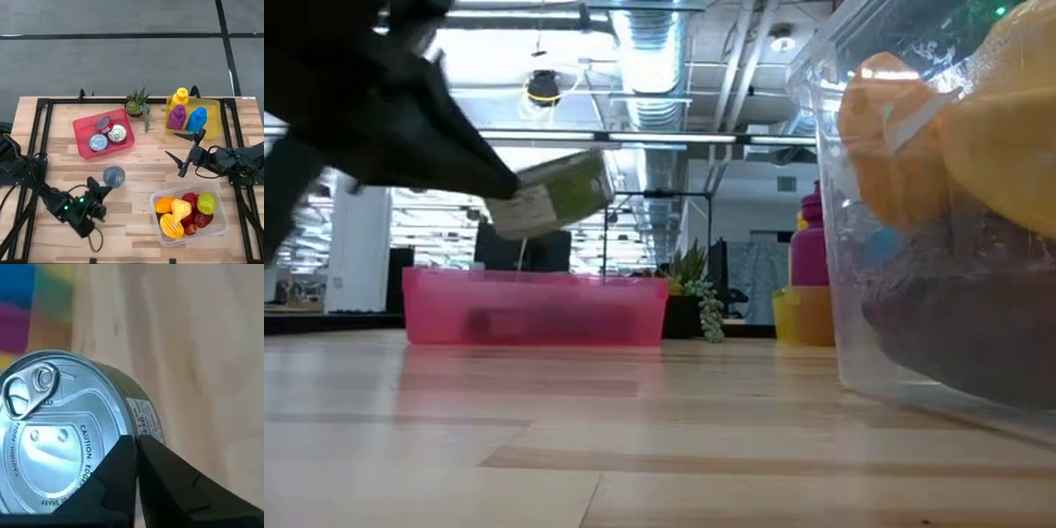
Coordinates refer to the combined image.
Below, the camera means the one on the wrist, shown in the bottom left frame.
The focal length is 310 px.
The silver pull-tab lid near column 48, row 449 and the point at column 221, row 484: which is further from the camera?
the point at column 221, row 484
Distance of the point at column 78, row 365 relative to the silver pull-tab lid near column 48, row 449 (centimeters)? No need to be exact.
approximately 4cm
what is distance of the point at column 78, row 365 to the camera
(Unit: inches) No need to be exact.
approximately 5in
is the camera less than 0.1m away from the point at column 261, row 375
no
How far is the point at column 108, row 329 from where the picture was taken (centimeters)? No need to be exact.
approximately 38cm
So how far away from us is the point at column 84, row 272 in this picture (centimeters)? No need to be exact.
approximately 49cm
